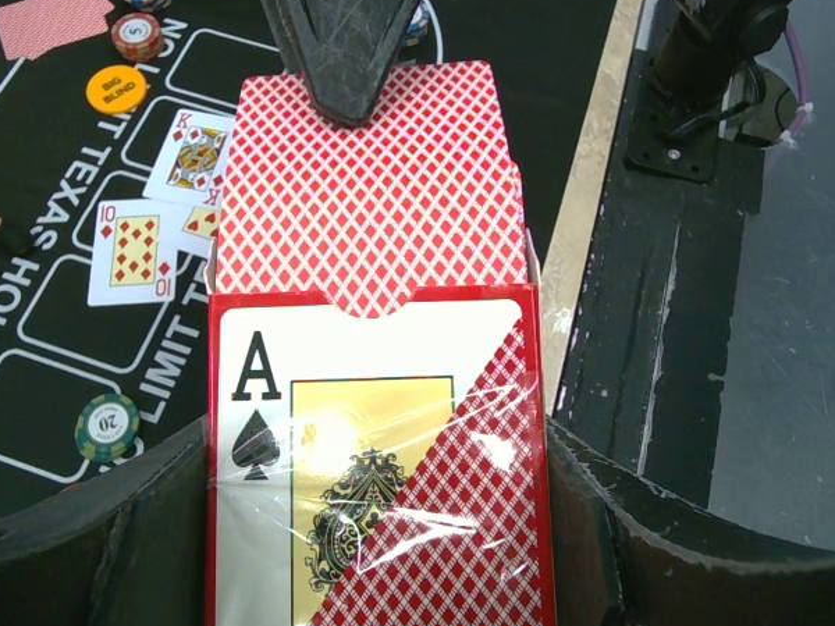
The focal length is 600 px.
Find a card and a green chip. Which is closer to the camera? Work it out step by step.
Card: pixel (132, 263), depth ≈ 44.5 cm
Green chip: pixel (107, 420), depth ≈ 39.2 cm
Compare the depths: 39.2 < 44.5
Answer: green chip
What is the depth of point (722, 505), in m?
0.394
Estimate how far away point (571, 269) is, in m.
0.458
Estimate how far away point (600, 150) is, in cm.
49.7
